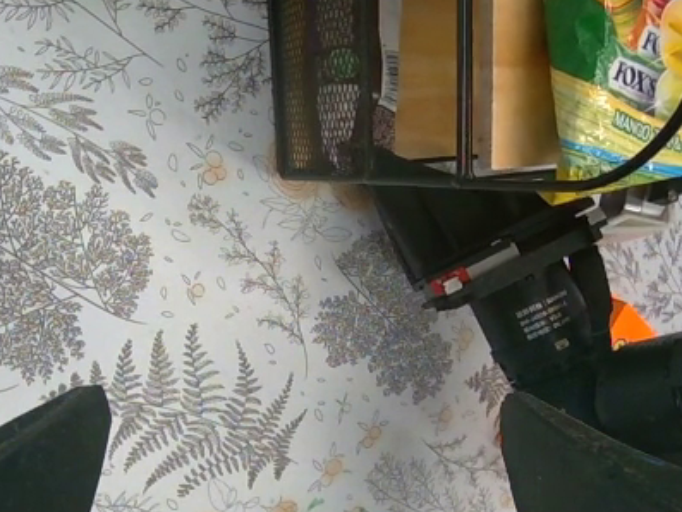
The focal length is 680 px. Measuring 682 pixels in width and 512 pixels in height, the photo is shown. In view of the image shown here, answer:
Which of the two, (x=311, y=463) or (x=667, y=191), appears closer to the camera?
(x=667, y=191)

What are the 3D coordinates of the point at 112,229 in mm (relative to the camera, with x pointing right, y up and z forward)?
(-118, 14, 345)

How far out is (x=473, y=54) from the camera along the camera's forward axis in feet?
0.815

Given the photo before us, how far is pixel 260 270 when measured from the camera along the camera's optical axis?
39.1cm

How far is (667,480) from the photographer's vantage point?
92mm

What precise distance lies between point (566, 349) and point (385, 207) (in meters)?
0.120

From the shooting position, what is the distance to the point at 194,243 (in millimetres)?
369

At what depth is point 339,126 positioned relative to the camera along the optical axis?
34.9 centimetres

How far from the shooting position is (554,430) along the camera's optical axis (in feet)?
0.386

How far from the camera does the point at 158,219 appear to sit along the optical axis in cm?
35.7

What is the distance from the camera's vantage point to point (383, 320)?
441mm

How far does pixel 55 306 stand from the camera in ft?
1.101

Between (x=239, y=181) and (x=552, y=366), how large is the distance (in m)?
0.195

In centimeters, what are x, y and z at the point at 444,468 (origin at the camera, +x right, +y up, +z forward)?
(7.6, -15.7, 48.9)

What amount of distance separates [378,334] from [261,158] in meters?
0.138

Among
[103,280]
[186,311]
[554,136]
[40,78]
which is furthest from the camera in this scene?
[186,311]

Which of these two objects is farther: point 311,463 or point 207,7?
point 311,463

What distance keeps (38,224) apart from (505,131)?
223 millimetres

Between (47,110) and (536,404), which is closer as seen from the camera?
(536,404)

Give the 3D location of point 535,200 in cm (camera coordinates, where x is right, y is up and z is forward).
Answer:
(9.9, 2.8, 35.4)

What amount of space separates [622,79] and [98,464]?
20.5cm

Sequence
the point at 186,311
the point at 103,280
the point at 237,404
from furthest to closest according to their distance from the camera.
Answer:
the point at 237,404
the point at 186,311
the point at 103,280

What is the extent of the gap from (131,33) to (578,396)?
11.25 inches
